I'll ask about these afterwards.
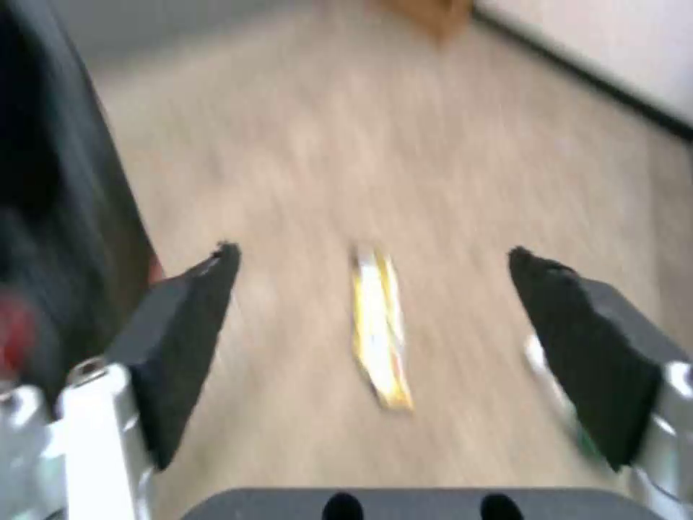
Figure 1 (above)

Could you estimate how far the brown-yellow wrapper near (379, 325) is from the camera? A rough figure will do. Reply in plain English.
It's 55 centimeters away.

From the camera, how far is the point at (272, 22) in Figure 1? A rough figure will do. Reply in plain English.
Estimated at 97 centimeters.

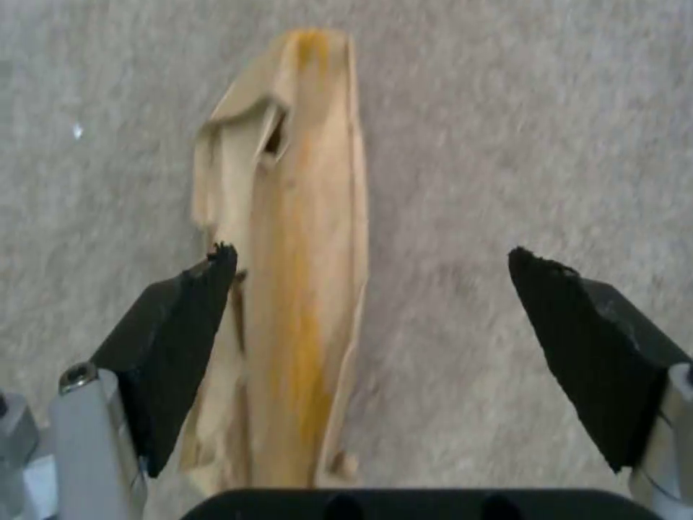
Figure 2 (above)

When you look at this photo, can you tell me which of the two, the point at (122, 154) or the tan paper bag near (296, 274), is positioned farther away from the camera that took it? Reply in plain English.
The more distant is the point at (122, 154).

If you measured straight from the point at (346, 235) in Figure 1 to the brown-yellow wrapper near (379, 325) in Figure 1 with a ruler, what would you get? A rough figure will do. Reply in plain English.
Roughly 15 centimeters in a straight line.

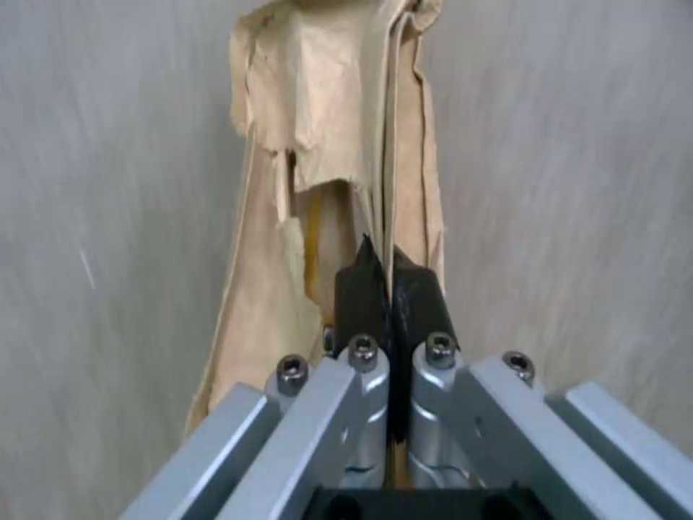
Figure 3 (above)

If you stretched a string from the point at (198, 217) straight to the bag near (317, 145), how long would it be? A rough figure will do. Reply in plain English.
About 11 centimeters apart.

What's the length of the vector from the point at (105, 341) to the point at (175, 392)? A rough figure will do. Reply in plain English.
Close to 4 centimeters.

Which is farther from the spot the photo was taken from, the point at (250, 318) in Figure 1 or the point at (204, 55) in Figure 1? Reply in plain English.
It's the point at (204, 55) in Figure 1.

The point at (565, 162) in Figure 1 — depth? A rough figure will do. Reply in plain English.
The depth is 95 centimeters.

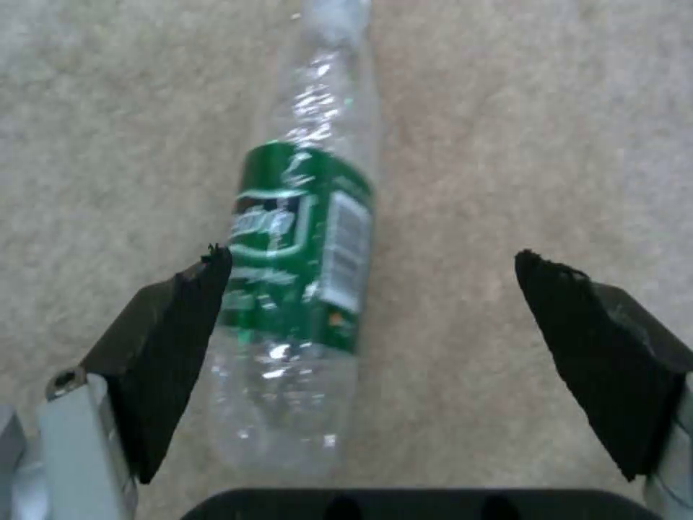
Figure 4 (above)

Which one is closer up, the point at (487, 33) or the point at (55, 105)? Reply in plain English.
Looks like the point at (55, 105).

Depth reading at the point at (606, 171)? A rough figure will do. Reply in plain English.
Close to 24 centimeters.

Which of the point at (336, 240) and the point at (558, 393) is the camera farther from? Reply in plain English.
The point at (558, 393) is more distant.

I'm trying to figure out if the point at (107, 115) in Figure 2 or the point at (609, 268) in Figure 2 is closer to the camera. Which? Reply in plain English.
It's the point at (107, 115) in Figure 2.

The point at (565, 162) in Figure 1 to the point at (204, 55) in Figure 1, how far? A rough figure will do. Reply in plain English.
About 95 centimeters apart.

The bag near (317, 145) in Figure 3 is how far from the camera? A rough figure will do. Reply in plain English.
Somewhere near 14 centimeters.

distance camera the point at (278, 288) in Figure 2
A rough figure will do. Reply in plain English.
Estimated at 15 centimeters.

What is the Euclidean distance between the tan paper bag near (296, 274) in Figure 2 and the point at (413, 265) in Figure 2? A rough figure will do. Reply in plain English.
It comes to 8 centimeters.

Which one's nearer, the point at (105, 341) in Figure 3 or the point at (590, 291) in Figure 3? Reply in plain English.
The point at (105, 341) in Figure 3, it seems.

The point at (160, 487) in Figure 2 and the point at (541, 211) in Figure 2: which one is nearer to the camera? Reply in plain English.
The point at (160, 487) in Figure 2 is in front.

